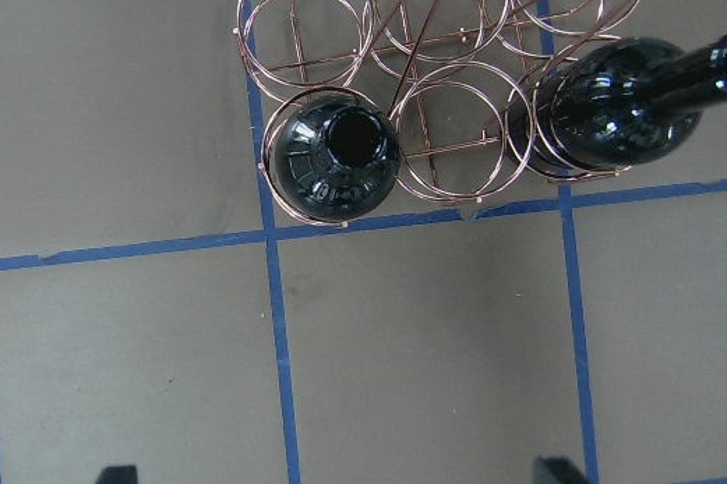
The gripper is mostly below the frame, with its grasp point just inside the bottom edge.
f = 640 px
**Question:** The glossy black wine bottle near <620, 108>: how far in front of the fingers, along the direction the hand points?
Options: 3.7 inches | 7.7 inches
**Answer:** 7.7 inches

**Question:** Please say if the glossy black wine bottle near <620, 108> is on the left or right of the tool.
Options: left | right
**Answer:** right

